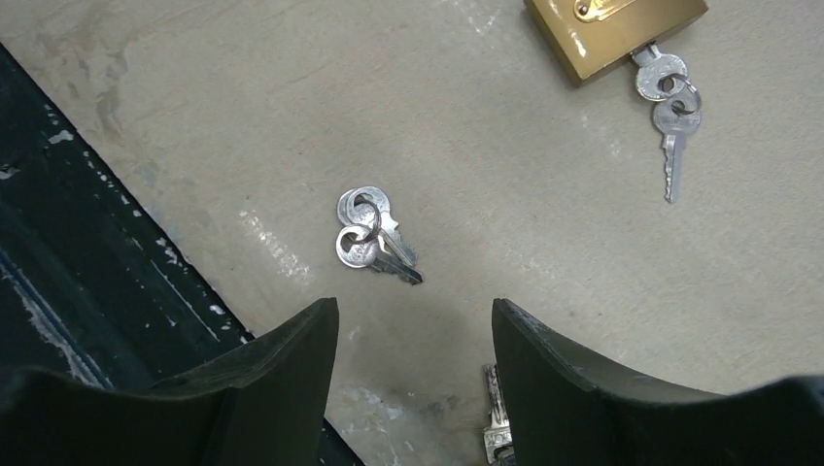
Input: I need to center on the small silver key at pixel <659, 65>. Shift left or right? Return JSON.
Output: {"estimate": "right"}
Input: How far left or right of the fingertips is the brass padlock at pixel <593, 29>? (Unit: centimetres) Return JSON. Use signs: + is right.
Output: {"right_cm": 7.0}
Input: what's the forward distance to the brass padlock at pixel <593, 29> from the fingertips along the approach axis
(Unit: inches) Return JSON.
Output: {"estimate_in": 3.5}
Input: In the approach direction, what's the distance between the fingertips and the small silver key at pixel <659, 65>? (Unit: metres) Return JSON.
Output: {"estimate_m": 0.084}
